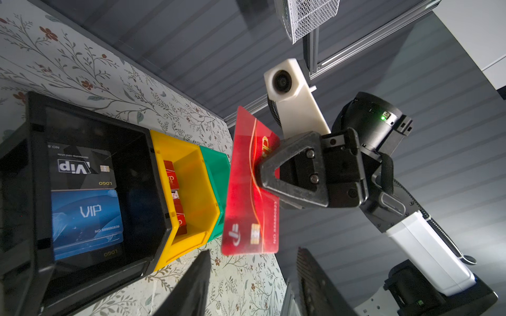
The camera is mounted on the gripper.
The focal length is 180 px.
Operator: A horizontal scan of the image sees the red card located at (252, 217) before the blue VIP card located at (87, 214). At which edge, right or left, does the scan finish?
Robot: Left
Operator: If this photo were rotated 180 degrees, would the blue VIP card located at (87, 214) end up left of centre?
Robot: No
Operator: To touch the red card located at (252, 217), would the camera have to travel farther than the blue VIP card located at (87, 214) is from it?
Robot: No
